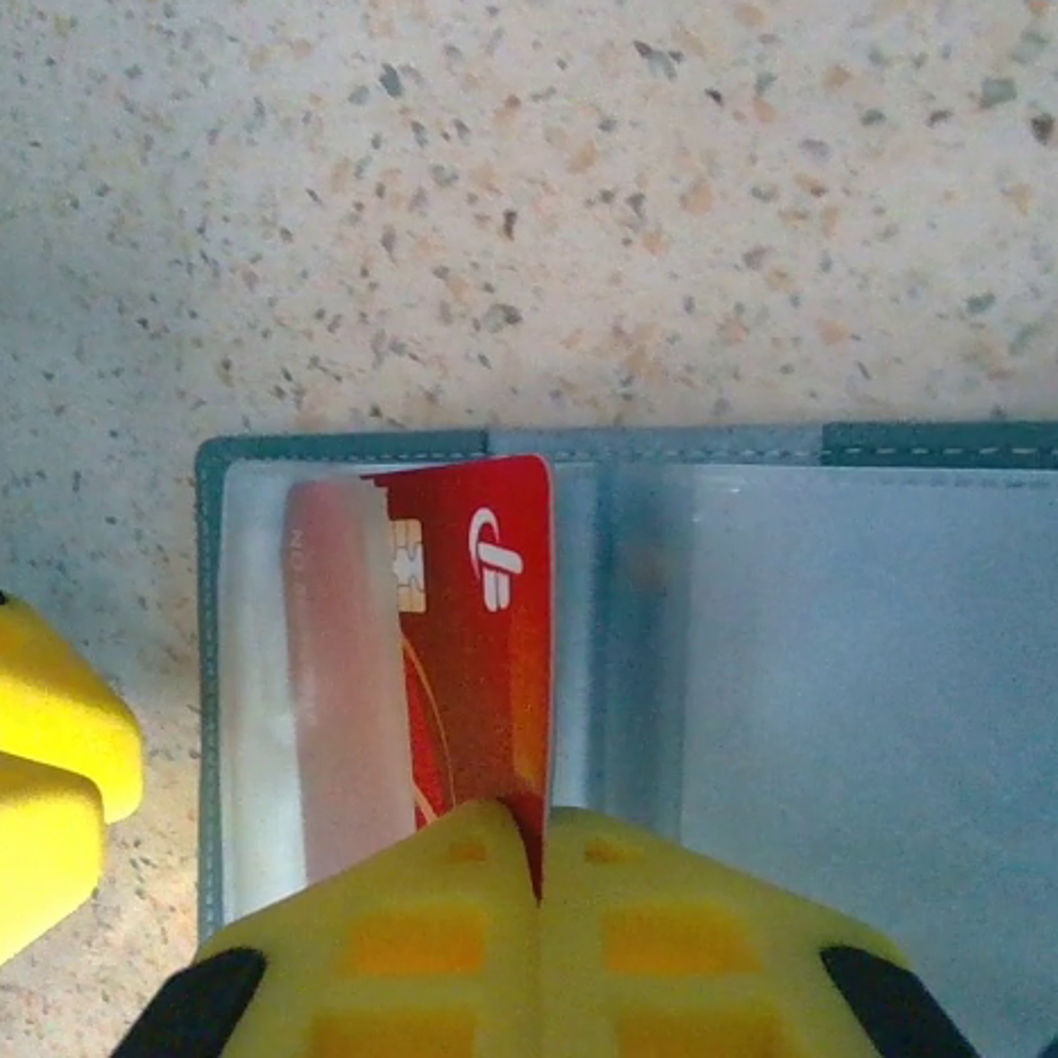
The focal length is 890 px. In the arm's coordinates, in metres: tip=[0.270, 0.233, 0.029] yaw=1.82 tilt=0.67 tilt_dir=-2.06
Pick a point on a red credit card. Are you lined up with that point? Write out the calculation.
Red credit card: at (481, 628)
Spot straight below the gripper: (614, 801)
Offset right in the picture ≈ -0.006 m
Offset up in the picture ≈ 0.023 m
Picture right, in the arm's axes = (cos(yaw), sin(yaw)) = (cos(1.82), sin(1.82)) = (-0.247, 0.969)
Picture up, in the arm's axes = (-sin(yaw), cos(yaw)) = (-0.969, -0.247)
Move = offset right × picture right + offset up × picture up = -0.006 × (-0.247, 0.969) + 0.023 × (-0.969, -0.247) = (-0.021, -0.011) m
New position = tip + move = (0.270, 0.233) + (-0.021, -0.011) = (0.249, 0.222) m
Length of the move = √((-0.021)² + (-0.011)²) = 0.024 m
Lined up (within 0.02 m)? 0.024 ≥ 0.02, so no
